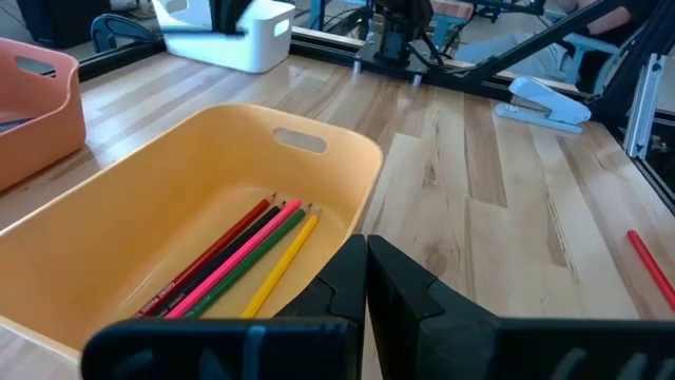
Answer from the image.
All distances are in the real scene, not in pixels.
Operator: How distant is the point at 421,287 from the point at 68,208? Round it. Don't use digits.
Robot: Nineteen centimetres.
Operator: How distant is the point at 470,273 from the point at 403,149? Round it. Don't use digits.
Robot: Eighteen centimetres.
Operator: How distant is the point at 158,76 from the point at 173,239? Round it. Don't use digits.
Robot: Thirty-four centimetres.
